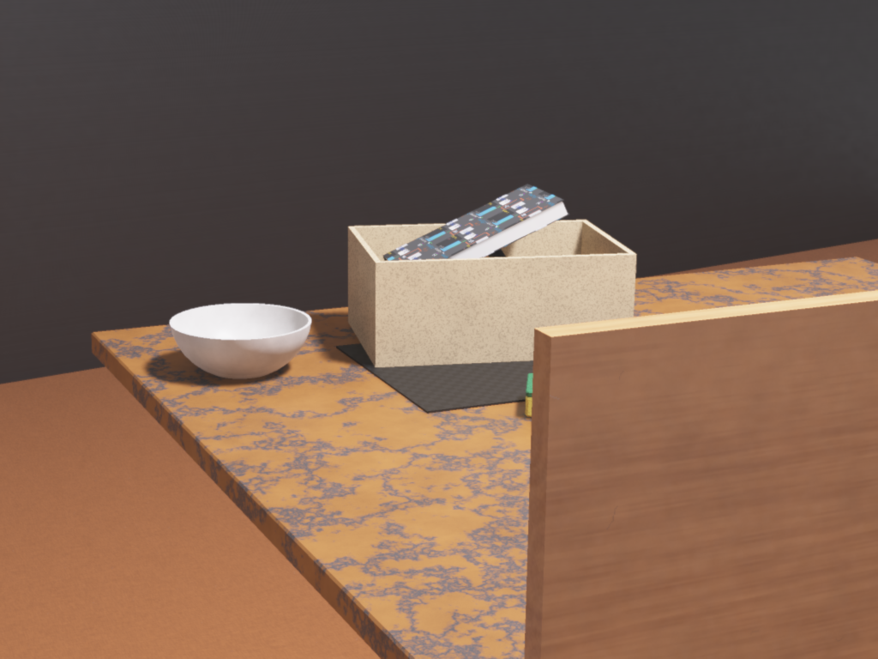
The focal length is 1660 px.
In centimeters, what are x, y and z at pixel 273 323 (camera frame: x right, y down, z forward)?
(-18.9, -0.7, 189.4)

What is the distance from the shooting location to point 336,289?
530.9cm

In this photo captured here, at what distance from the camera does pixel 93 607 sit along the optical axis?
3276mm

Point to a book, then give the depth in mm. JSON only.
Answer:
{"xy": [486, 227], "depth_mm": 1912}

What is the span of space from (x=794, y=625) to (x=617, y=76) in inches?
193.25

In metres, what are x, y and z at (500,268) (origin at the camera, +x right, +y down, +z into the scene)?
(0.069, -0.069, 1.852)

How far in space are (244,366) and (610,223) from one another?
4264mm

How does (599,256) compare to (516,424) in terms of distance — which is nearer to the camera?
(516,424)

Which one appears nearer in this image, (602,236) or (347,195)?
(602,236)

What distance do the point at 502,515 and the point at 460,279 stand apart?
1.539 ft

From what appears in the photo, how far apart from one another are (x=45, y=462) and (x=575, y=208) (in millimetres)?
2391

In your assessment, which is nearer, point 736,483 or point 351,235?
point 736,483

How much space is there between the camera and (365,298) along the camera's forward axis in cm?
190.0

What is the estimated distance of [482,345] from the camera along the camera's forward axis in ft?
6.14

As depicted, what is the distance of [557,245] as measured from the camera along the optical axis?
206.5cm

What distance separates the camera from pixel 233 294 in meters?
5.09

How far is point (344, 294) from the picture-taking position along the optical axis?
5.33 meters

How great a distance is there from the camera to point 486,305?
6.103ft
